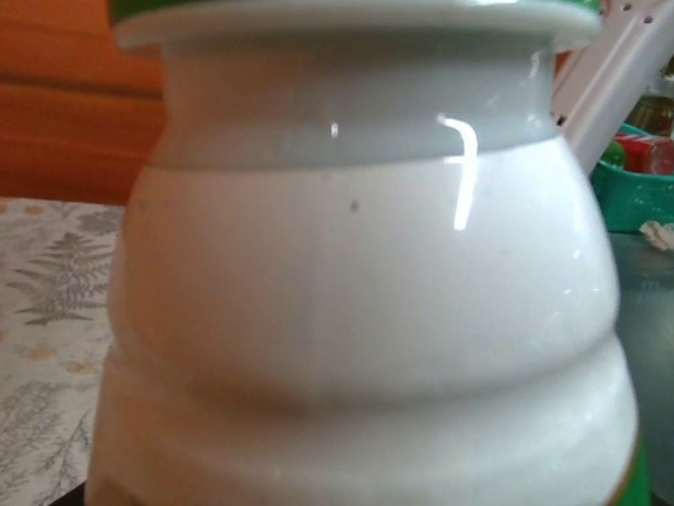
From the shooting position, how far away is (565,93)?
344mm

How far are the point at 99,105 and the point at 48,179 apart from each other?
118mm

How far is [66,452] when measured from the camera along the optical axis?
0.311 meters

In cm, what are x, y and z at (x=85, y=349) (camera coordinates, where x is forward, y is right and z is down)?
(38.8, -19.3, 7.4)

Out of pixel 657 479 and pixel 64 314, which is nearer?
pixel 657 479

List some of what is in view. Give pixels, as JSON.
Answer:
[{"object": "bottle", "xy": [362, 319]}]

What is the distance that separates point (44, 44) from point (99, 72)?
0.061m

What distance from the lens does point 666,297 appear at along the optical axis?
0.613 metres

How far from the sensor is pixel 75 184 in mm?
630

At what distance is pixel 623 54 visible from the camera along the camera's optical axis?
328 mm

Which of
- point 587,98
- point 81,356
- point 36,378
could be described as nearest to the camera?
point 587,98

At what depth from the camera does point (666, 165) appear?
2.407 ft

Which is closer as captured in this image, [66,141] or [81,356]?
[81,356]

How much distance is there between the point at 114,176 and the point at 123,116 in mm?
79

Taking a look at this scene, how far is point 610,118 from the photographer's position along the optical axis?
335 mm

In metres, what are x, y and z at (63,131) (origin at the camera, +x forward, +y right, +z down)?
(0.599, -0.326, -0.145)

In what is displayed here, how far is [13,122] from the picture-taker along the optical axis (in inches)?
23.18

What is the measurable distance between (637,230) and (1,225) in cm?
84.5
